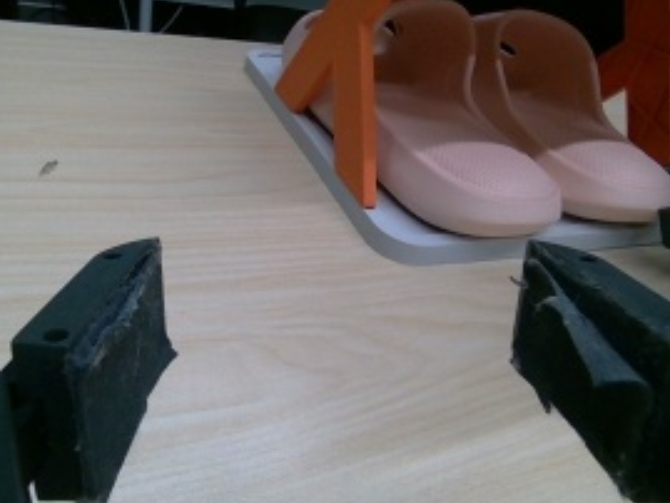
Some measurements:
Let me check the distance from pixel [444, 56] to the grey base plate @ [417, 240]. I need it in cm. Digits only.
15.2

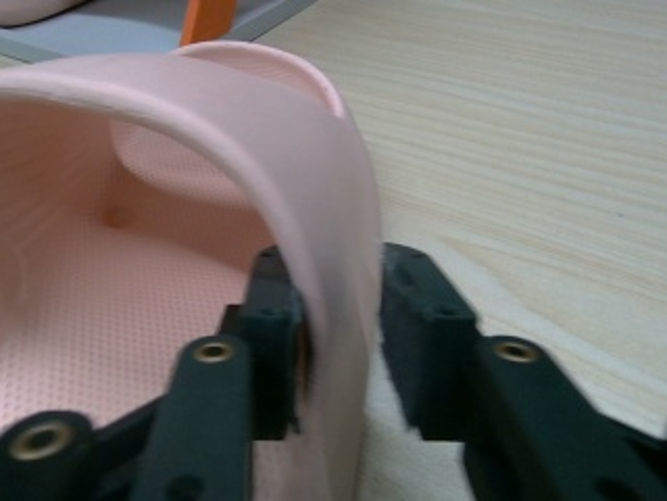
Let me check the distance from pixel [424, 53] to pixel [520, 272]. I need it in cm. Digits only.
16.8

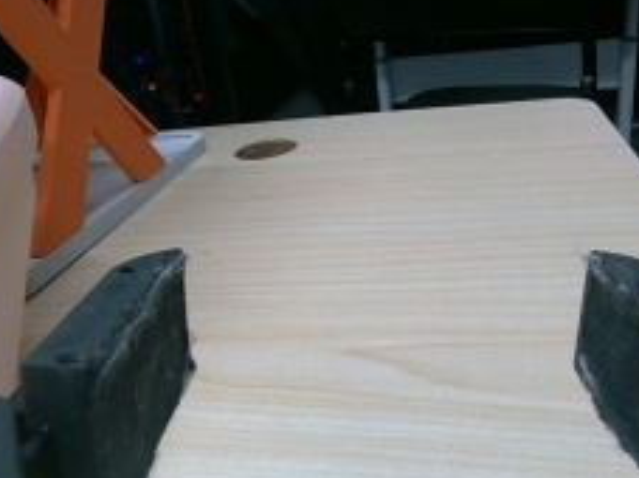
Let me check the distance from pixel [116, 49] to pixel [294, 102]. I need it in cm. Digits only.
67.1

